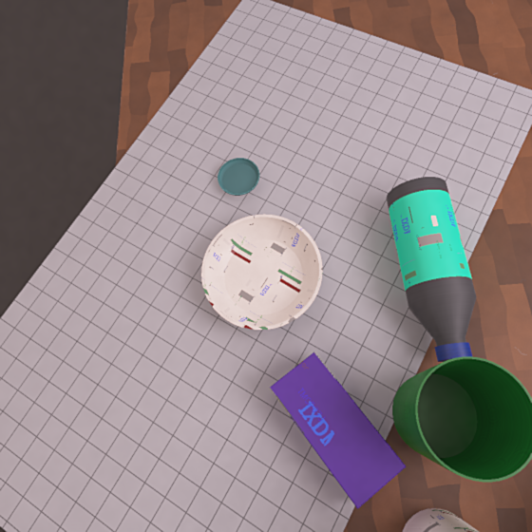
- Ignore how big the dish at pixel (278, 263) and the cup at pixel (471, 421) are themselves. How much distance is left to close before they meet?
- 0.113 m
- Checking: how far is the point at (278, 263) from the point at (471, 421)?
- 0.240 m
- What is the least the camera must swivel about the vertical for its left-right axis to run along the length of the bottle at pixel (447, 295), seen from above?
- 85°
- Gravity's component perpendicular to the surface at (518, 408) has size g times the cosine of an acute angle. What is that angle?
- 88°
